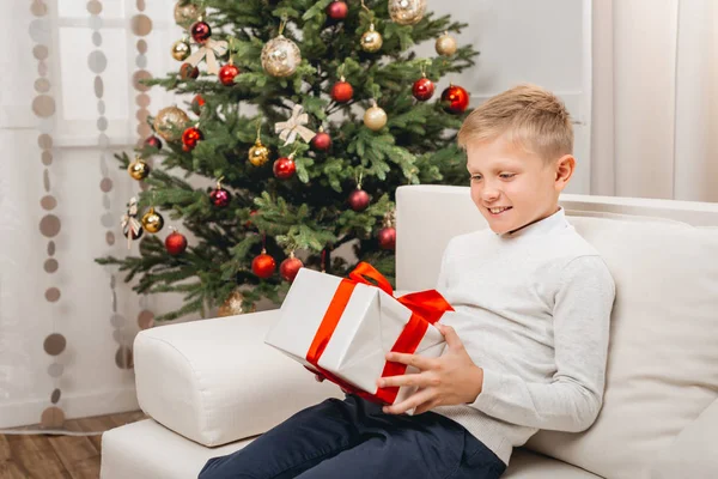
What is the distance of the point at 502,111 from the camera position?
1.43 metres

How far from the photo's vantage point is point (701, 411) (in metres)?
1.28

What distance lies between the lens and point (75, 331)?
10.1ft

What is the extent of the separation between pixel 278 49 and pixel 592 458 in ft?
4.69

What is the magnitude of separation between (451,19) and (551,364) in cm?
225

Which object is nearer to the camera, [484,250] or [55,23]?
[484,250]

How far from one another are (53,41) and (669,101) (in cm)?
207

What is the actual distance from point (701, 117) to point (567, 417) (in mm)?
1141

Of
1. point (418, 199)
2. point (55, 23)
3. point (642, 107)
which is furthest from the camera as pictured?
point (55, 23)

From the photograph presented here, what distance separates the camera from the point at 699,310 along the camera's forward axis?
1.28 metres

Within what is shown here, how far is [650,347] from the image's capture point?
1326 millimetres

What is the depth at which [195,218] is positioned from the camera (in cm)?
265

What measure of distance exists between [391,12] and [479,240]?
3.56ft

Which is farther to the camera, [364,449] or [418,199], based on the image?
[418,199]

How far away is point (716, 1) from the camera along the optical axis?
6.86 ft

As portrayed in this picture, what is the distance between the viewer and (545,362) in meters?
1.37

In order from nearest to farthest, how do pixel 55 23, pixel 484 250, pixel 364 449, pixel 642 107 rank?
pixel 364 449 → pixel 484 250 → pixel 642 107 → pixel 55 23

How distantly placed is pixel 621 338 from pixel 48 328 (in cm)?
230

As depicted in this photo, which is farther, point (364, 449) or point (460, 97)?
point (460, 97)

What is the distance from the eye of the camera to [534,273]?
1.39 m

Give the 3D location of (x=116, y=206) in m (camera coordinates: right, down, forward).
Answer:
(-0.91, -0.12, 3.07)

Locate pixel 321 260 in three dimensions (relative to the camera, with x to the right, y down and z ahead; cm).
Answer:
(-12, 7, 270)

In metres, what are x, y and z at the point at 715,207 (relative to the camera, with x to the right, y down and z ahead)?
(0.63, -0.06, 1.46)
